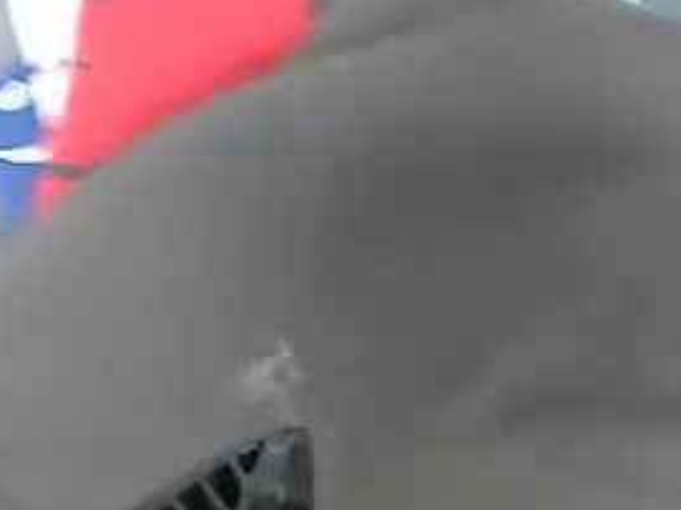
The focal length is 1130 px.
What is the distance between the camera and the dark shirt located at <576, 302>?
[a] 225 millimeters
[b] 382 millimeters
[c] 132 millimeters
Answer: [a] 225 millimeters
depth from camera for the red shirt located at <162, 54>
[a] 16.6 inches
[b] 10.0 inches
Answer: [b] 10.0 inches
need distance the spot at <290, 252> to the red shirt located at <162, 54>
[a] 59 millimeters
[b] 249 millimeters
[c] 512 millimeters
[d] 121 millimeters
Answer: [a] 59 millimeters
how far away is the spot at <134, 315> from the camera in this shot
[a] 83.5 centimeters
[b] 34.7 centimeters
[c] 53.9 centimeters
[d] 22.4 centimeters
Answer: [d] 22.4 centimeters
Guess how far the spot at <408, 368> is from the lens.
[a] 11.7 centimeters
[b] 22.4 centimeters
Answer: [b] 22.4 centimeters
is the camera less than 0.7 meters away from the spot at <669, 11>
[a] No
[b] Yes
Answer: [b] Yes
